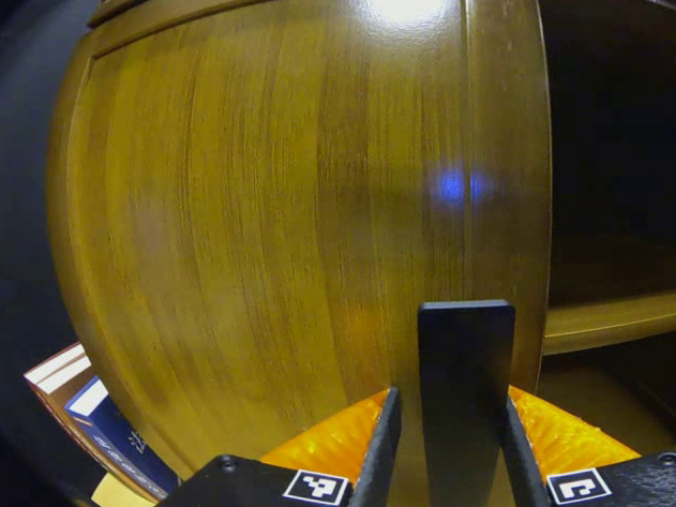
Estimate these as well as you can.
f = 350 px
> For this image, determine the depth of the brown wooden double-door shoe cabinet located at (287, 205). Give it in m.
From the viewpoint of this photo, the brown wooden double-door shoe cabinet located at (287, 205) is 0.139 metres away.
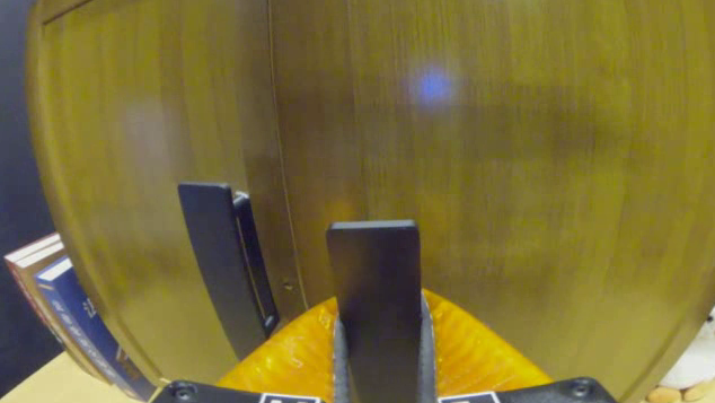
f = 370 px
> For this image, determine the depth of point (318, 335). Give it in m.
From the viewpoint of this photo, point (318, 335) is 0.121 metres away.
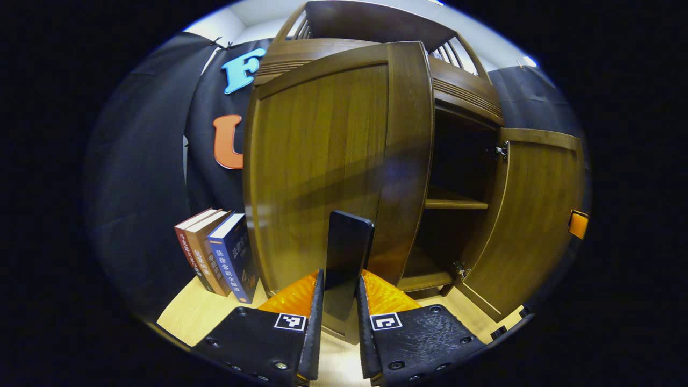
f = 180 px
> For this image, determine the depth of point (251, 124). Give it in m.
From the viewpoint of this photo, point (251, 124) is 0.232 metres away.
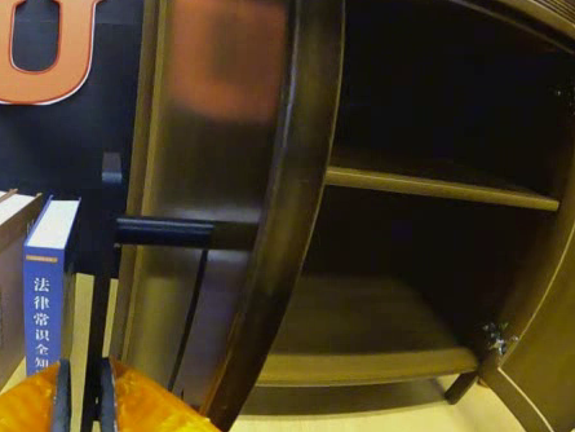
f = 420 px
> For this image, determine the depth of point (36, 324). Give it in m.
From the viewpoint of this photo, point (36, 324) is 0.351 metres away.
